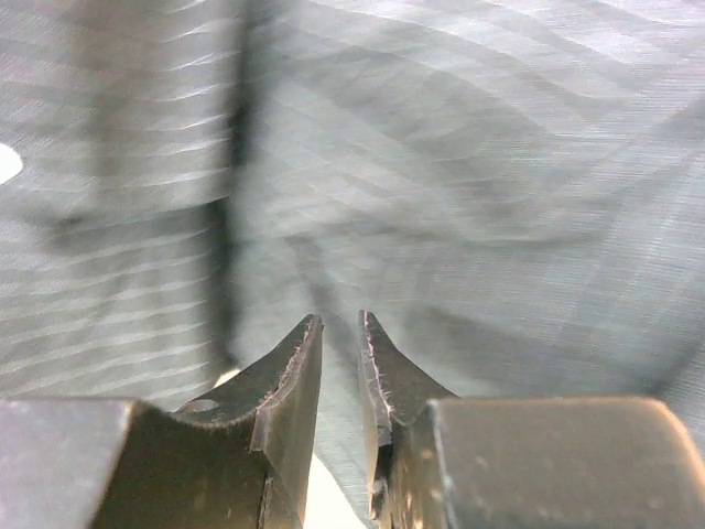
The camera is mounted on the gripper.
Give the depth of the cloth at (464,164) relative to the camera. In metres, please.
0.152 m
Depth comparison between pixel (380,262) and pixel (664,386): which is farther?
Pixel (380,262)
What depth would a depth sensor at the camera report for pixel (701,98) (metres)?
0.111 m
What's the range from the camera to pixel (698,195) (metres)?
0.116 m
From where this photo was taken, how far away is pixel (452,74) (metres)?
0.149 m
Determine the distance from pixel (593,308) to the cloth at (464,164). In metres, please.
0.063 m
I'd like the distance from the camera to pixel (554,358). In metres, please.
0.147 m
how far apart pixel (664,386) and pixel (380,262)
In metres, please.
0.106 m
